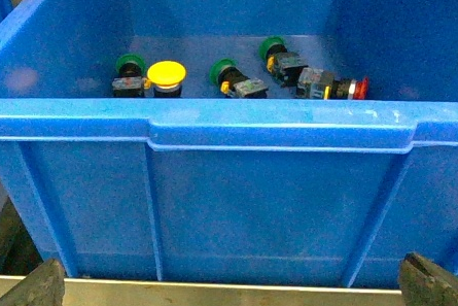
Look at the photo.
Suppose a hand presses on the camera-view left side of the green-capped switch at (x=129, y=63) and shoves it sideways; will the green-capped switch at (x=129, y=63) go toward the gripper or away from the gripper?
toward the gripper
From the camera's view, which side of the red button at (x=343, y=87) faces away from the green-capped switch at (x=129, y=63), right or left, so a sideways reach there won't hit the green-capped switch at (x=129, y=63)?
right
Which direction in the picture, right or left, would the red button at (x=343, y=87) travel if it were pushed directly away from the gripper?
right
